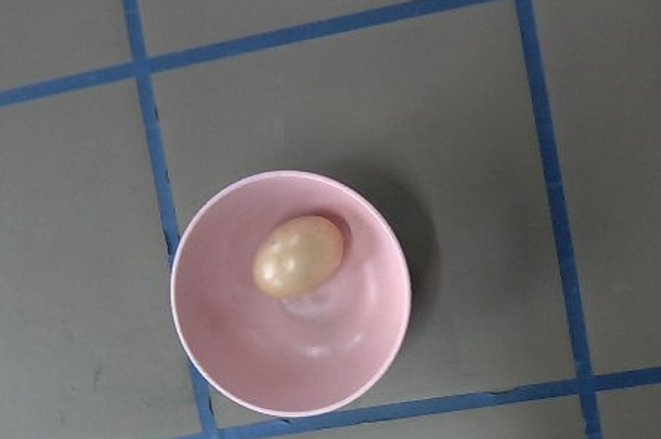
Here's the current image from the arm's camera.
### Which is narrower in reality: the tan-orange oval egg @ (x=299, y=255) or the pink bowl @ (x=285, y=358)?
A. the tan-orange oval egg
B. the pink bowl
A.

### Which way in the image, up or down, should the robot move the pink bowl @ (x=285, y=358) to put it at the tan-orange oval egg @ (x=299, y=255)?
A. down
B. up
B.

